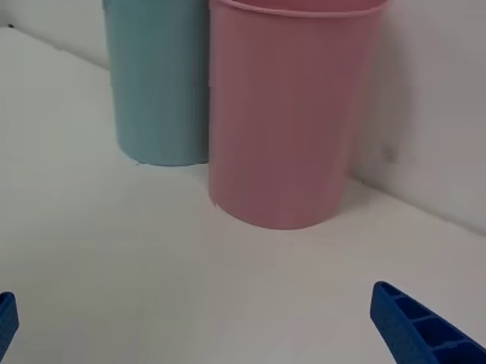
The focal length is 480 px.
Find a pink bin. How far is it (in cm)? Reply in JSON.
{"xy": [291, 97], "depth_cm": 40.3}
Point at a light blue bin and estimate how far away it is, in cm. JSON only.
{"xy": [160, 57], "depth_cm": 50.3}
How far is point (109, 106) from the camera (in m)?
0.719
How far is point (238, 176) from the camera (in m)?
0.473
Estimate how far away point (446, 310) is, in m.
0.399
